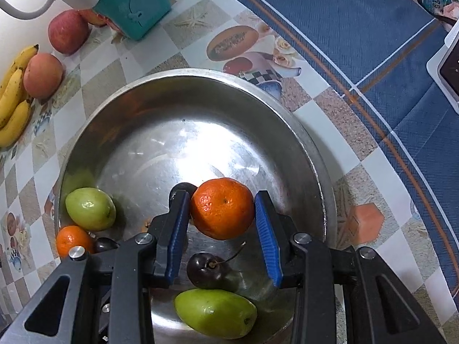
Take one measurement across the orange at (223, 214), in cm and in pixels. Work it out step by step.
Actual size ≈ 3.5 cm
Edge pixels: (216, 178), (228, 239)
Apparent size = √((228 − 216)² + (239 − 178)²) = 62 px
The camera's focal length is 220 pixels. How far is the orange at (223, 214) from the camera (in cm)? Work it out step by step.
Depth = focal length × actual size ÷ apparent size = 220 × 3.5 ÷ 62 = 12.4 cm
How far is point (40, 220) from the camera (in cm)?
21.5
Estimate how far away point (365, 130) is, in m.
0.15
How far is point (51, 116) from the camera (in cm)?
26.2
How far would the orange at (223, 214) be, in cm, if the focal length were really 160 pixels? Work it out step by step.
Depth = focal length × actual size ÷ apparent size = 160 × 3.5 ÷ 62 = 9.0 cm
